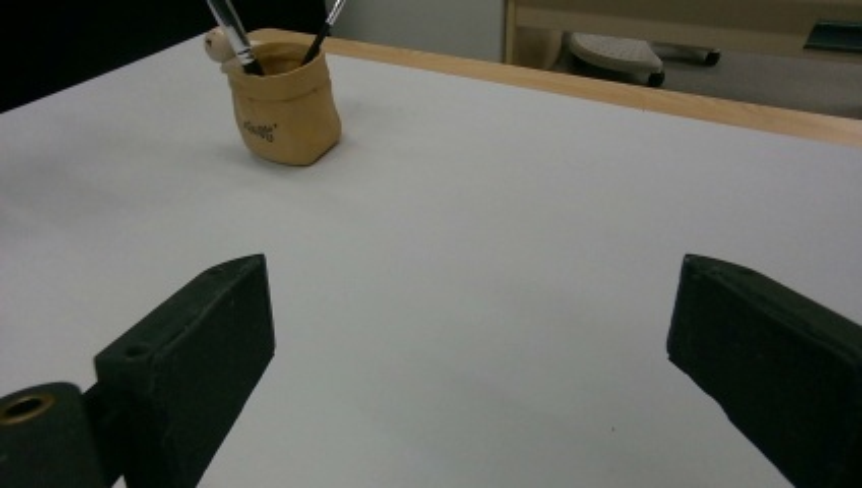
> What's the actual width across the tan cup?
A) 6 in
B) 3 in
B)
> Guess how far the tan cup is from the lens.
A) 13 in
B) 4 in
C) 9 in
D) 6 in
A)
> Please compute the straight-line distance between the pen at x=253, y=64 and the tan cup at x=289, y=123.
A) 2 in
B) 5 in
C) 3 in
D) 1 in
A)
> Guess how far the pen at x=253, y=64 is from the lens.
A) 13 in
B) 22 in
A)
